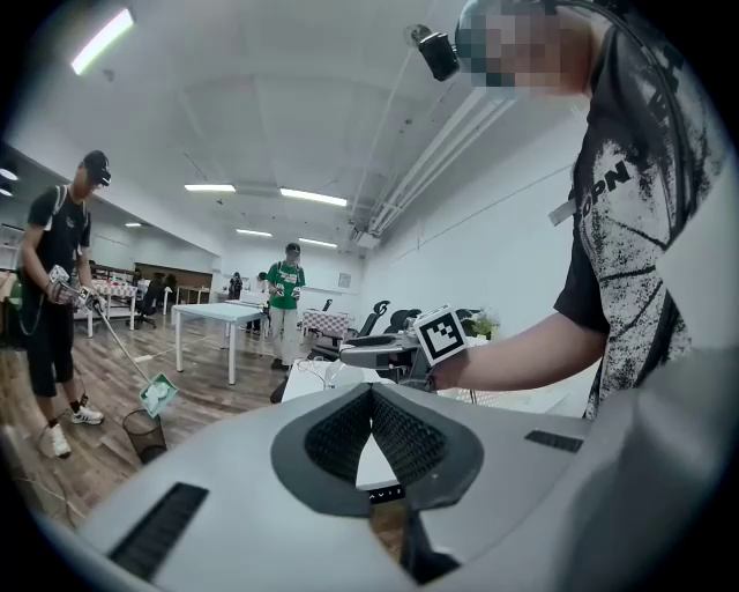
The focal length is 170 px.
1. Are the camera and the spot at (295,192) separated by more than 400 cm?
No.
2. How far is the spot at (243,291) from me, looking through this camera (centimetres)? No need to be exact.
325
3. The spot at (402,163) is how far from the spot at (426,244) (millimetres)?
1606
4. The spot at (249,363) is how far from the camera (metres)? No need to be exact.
2.20
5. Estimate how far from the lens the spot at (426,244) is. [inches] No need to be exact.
103
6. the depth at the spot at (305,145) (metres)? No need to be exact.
2.42
